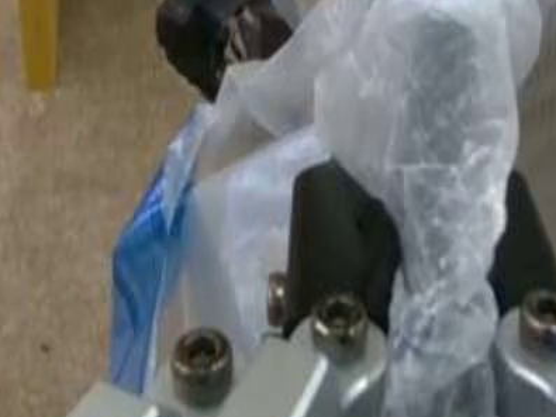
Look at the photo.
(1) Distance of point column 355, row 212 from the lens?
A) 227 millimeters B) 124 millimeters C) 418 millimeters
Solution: B
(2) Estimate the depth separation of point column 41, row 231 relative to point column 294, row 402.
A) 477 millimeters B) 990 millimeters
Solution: A
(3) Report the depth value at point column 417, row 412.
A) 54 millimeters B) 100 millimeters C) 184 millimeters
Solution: B
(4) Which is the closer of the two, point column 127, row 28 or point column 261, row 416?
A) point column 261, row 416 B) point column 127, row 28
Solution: A
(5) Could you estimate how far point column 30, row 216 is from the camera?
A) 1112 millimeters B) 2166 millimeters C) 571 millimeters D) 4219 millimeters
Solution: C
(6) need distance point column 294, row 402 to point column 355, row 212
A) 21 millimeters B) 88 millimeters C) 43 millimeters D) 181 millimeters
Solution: C
